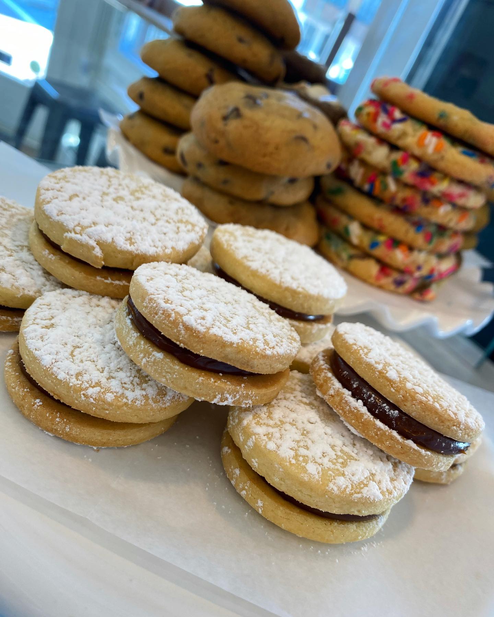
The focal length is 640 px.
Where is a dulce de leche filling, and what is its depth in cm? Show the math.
Position in the image: (392, 411)
Edges: (330, 362), (458, 453)
Span in the image = sqrt((458 - 330)^2 + (453 - 362)^2) = 157 px
Physical span ≈ 5.3 cm
Distance = focal length * physical span / span in the image = 640 * 5.3 / 157 = 21.6 cm
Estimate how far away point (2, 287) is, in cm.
21.8
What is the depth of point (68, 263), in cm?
22.7
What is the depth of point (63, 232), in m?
0.221
